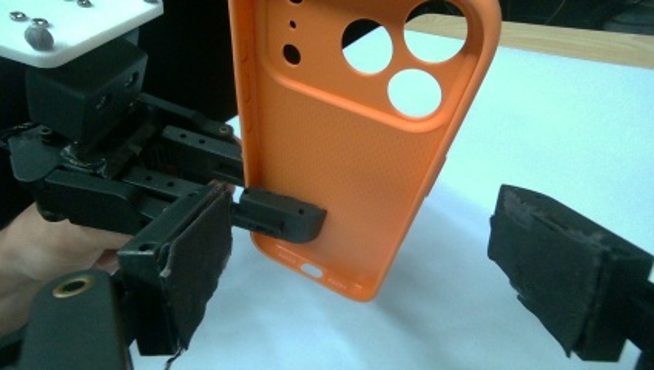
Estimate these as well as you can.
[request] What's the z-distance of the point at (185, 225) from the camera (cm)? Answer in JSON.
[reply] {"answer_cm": 7.3}
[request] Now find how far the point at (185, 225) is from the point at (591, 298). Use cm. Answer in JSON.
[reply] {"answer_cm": 8.2}
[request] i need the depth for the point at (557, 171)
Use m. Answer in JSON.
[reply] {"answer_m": 0.258}
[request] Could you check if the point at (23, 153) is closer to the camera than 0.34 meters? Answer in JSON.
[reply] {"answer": true}
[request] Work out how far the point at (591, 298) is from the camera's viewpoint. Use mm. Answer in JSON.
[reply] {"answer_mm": 61}
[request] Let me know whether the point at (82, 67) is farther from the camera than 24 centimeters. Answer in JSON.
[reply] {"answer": false}
